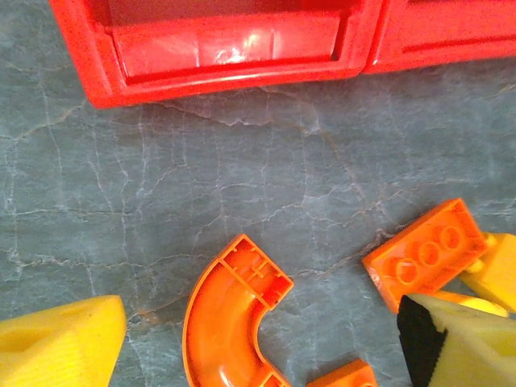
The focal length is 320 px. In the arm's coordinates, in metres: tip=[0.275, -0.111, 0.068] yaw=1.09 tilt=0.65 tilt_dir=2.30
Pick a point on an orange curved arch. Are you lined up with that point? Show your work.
Orange curved arch: at (243, 285)
Where the gripper would land, going straight down: (232, 290)
Gap right in the picture ≈ 0.004 m
Gap up in the picture ≈ 0.001 m
Picture right, in the arm's axes = (cos(yaw), sin(yaw)) = (cos(1.09), sin(1.09)) = (0.462, 0.887)
Picture up, in the arm's axes = (-sin(yaw), cos(yaw)) = (-0.887, 0.462)
Move = gap right × picture right + gap up × picture up = 0.004 × (0.462, 0.887) + 0.001 × (-0.887, 0.462) = (0.001, 0.004) m
Goal = tip + move = (0.275, -0.111) + (0.001, 0.004) = (0.276, -0.107) m
Length of the move = √(0.001² + 0.004²) = 0.004 m
Lined up (within 0.02 m)? 0.004 < 0.02, so yes
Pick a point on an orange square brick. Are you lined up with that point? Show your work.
Orange square brick: at (418, 261)
Where the gripper would land, going straight down: (232, 290)
Gap right in the picture ≈ 0.096 m
Gap up in the picture ≈ 0.009 m
Picture right, in the arm's axes = (cos(yaw), sin(yaw)) = (cos(1.09), sin(1.09)) = (0.462, 0.887)
Picture up, in the arm's axes = (-sin(yaw), cos(yaw)) = (-0.887, 0.462)
Move = gap right × picture right + gap up × picture up = 0.096 × (0.462, 0.887) + 0.009 × (-0.887, 0.462) = (0.036, 0.089) m
Goal = tip + move = (0.275, -0.111) + (0.036, 0.089) = (0.311, -0.022) m
Length of the move = √(0.036² + 0.089²) = 0.096 m
Lined up (within 0.02 m)? 0.096 ≥ 0.02, so no
